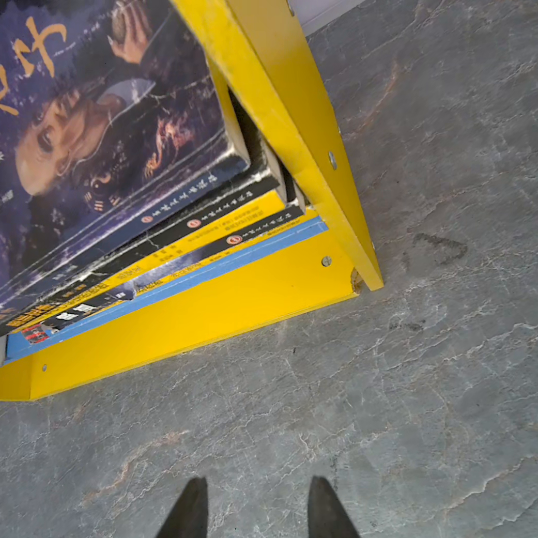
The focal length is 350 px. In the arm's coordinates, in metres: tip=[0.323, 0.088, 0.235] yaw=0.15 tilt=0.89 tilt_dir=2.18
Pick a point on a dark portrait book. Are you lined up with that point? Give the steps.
Dark portrait book: at (52, 127)
Spot straight below the gripper: (385, 442)
Gap right in the image ≈ -0.094 m
Gap up in the image ≈ 0.140 m
Image right, in the arm's axes = (cos(yaw), sin(yaw)) = (cos(0.15), sin(0.15)) = (0.989, 0.149)
Image up, in the arm's axes = (-sin(yaw), cos(yaw)) = (-0.149, 0.989)
Move = gap right × image right + gap up × image up = -0.094 × (0.989, 0.149) + 0.140 × (-0.149, 0.989) = (-0.114, 0.124) m
New position = tip + move = (0.323, 0.088) + (-0.114, 0.124) = (0.209, 0.212) m
Distance to move = √((-0.114)² + 0.124²) = 0.168 m
Lined up (within 0.02 m)? 0.168 ≥ 0.02, so no
